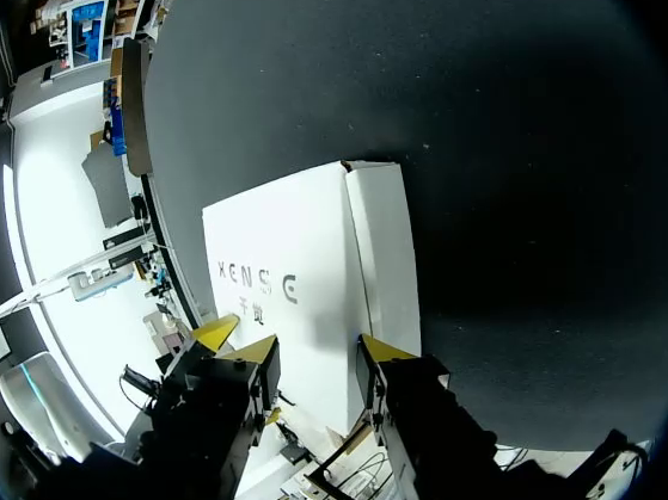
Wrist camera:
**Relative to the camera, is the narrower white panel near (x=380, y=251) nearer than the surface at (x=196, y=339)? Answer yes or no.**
yes

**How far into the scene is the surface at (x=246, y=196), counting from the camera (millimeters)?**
144 millimeters

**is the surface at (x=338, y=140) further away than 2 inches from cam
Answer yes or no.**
yes

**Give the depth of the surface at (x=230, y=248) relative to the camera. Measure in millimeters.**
175 millimeters

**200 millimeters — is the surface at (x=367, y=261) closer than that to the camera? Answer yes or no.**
yes

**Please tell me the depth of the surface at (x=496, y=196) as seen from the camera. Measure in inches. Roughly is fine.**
4 inches

